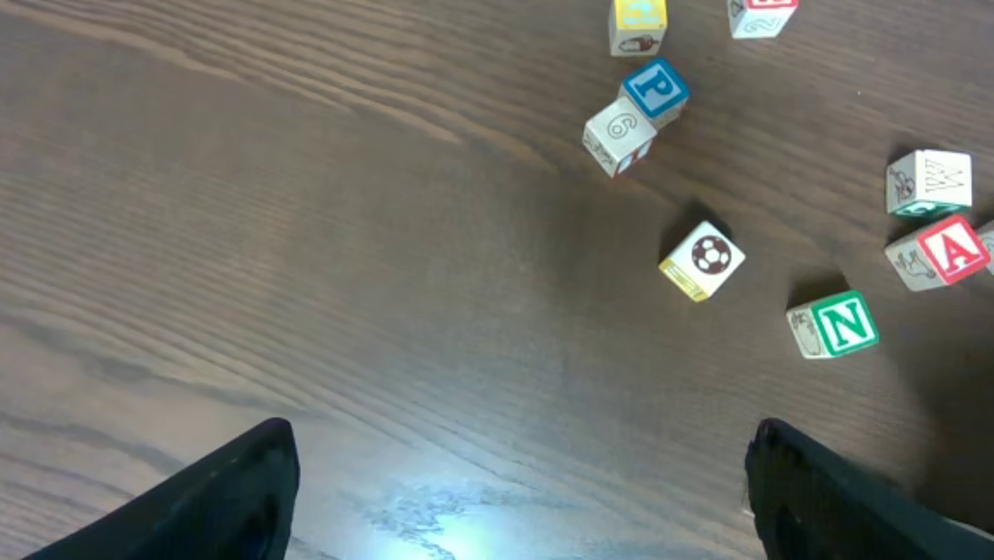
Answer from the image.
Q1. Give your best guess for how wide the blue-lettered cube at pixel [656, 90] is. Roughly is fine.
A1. About 3 centimeters

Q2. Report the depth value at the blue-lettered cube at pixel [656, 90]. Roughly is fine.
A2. About 32 centimeters

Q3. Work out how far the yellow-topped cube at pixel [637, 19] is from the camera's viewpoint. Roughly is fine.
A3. About 33 centimeters

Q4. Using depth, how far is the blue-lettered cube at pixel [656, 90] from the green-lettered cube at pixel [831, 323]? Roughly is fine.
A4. About 16 centimeters

